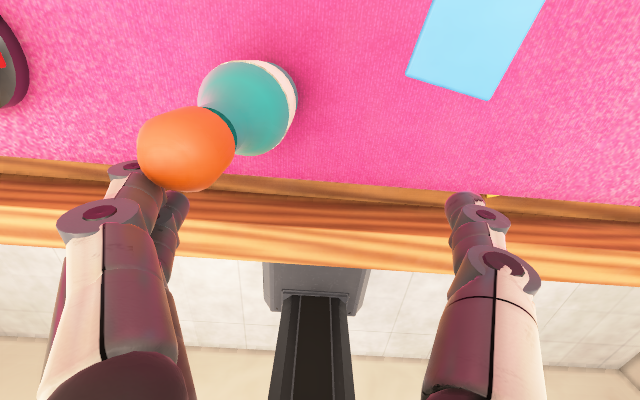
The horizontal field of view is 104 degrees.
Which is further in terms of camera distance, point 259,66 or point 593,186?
point 593,186

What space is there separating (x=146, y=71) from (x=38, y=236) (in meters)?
0.201

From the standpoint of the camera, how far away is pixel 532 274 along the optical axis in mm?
75

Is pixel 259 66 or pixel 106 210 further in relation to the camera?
pixel 259 66

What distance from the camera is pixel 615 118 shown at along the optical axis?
0.815 feet

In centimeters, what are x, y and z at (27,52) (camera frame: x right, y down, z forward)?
(-26.1, -13.2, 22.4)

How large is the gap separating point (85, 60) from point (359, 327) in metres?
1.751

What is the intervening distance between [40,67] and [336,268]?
37.03 inches

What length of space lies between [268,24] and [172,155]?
188mm

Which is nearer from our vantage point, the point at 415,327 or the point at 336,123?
the point at 336,123

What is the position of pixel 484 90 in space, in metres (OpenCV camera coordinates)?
(0.154, -0.103, 0.235)

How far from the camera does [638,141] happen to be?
0.259m

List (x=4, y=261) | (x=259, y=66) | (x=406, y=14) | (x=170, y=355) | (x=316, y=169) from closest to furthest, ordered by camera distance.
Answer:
(x=170, y=355) → (x=259, y=66) → (x=406, y=14) → (x=316, y=169) → (x=4, y=261)

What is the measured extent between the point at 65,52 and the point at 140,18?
8.0 cm

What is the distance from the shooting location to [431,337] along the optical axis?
1.667m

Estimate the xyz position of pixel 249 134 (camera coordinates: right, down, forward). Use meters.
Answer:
(-0.039, -0.036, 0.138)

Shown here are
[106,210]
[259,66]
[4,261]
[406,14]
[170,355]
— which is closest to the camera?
[170,355]

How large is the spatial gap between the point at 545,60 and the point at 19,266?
223.7 centimetres

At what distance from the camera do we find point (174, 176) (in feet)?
0.280

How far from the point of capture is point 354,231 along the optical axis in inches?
9.82

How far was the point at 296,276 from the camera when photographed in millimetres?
1040

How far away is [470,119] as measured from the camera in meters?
0.250

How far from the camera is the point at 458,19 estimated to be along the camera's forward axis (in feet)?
0.684
